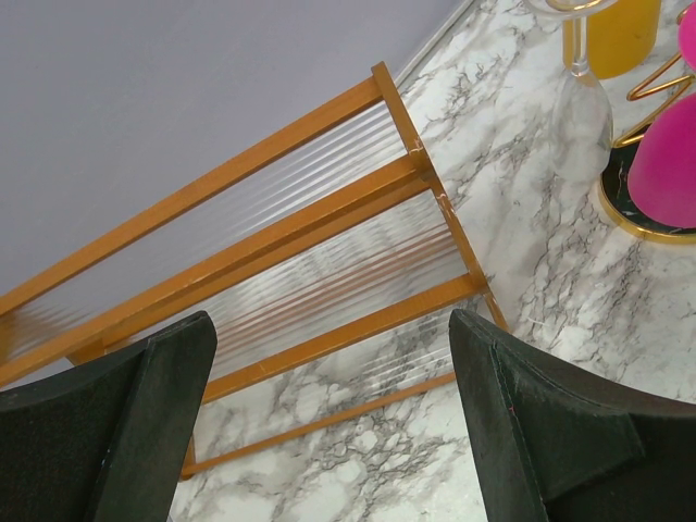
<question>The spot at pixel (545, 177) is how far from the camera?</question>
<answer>~55.1 cm</answer>
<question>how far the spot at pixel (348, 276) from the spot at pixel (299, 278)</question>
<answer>~8.5 cm</answer>
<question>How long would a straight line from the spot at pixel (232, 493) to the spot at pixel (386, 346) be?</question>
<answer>~29.2 cm</answer>
